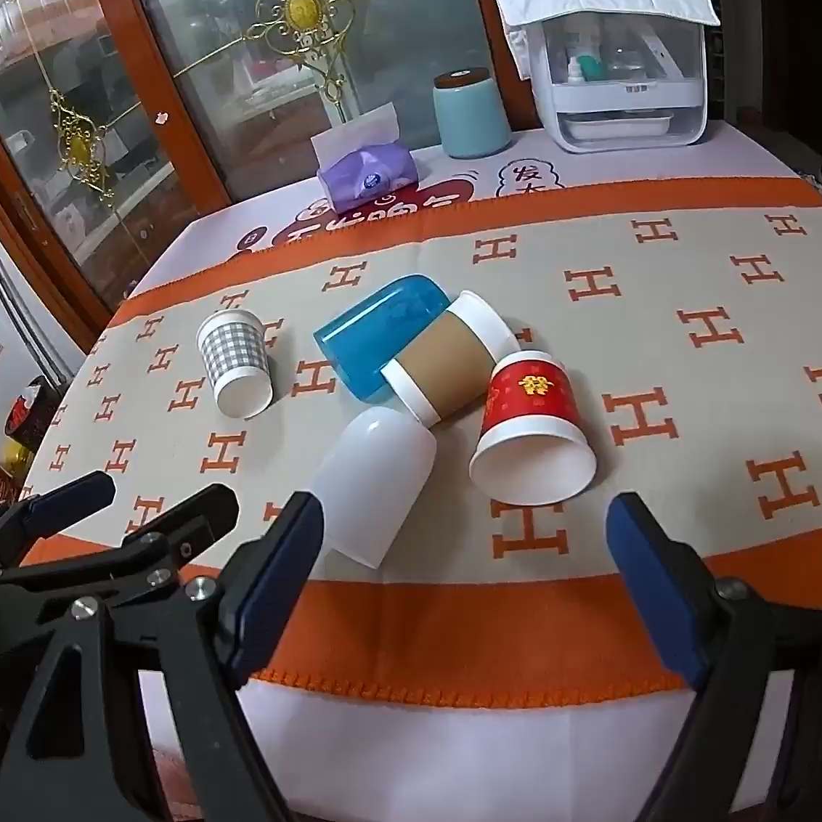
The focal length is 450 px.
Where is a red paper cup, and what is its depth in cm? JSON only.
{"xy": [534, 456], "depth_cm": 24.9}
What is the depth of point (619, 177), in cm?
51.1
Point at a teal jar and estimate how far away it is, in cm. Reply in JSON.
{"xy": [469, 109], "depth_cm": 57.0}
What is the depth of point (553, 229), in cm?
45.5
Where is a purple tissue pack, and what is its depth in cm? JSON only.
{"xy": [372, 171], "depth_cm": 57.7}
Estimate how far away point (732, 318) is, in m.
0.325
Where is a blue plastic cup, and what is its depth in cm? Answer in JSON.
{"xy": [384, 322], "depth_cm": 32.9}
